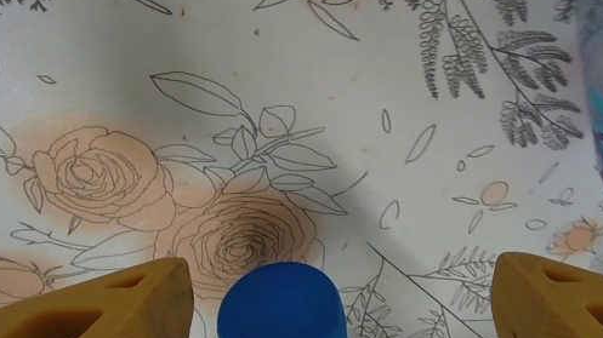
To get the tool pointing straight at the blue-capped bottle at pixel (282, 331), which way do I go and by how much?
Go 13 millimetres left and 19 millimetres down.
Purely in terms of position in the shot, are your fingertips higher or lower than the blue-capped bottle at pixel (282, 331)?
The fingertips are higher in the shot.
